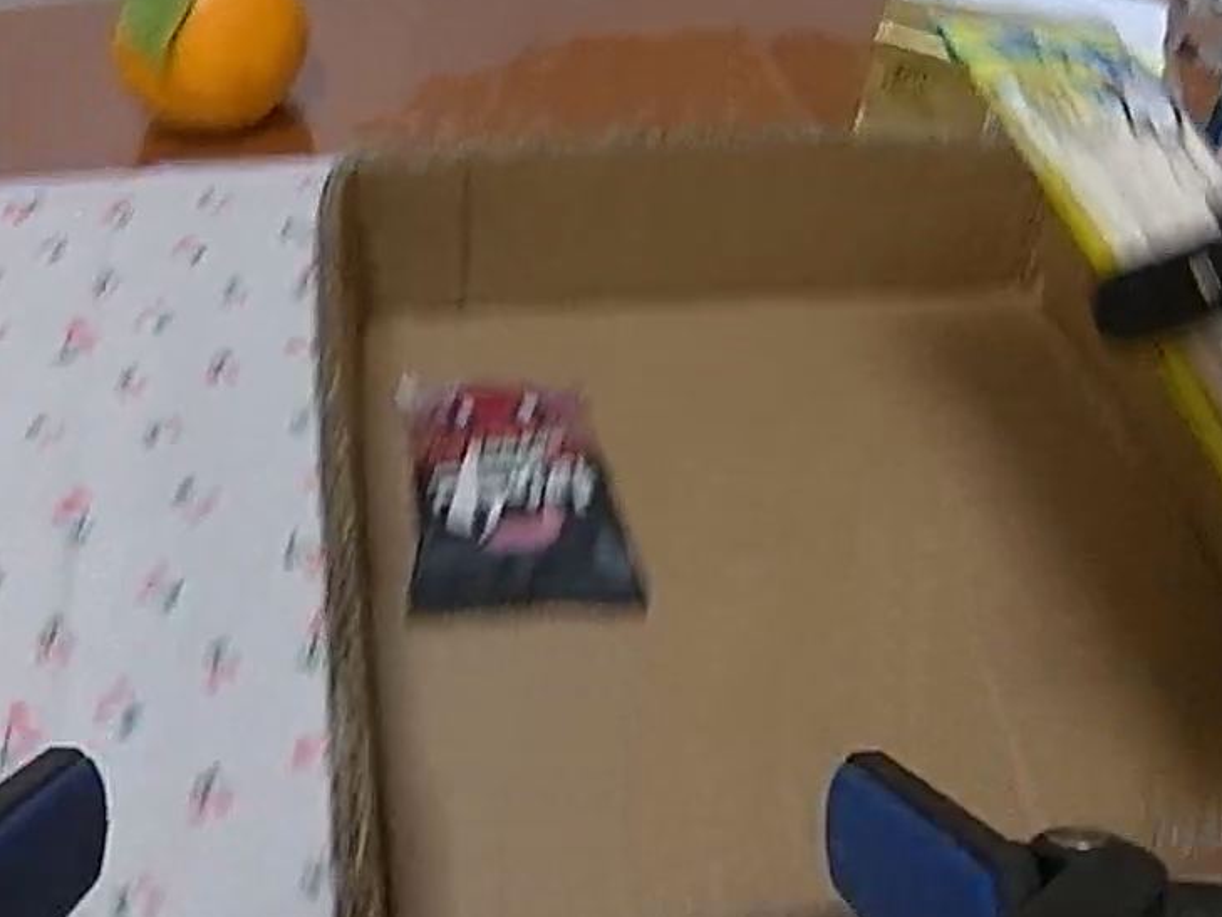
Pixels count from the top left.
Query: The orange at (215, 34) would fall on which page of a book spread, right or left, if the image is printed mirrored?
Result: Right
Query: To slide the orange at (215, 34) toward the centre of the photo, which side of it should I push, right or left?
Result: Left
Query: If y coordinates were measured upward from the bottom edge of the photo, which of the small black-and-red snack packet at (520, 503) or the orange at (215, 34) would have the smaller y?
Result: The small black-and-red snack packet
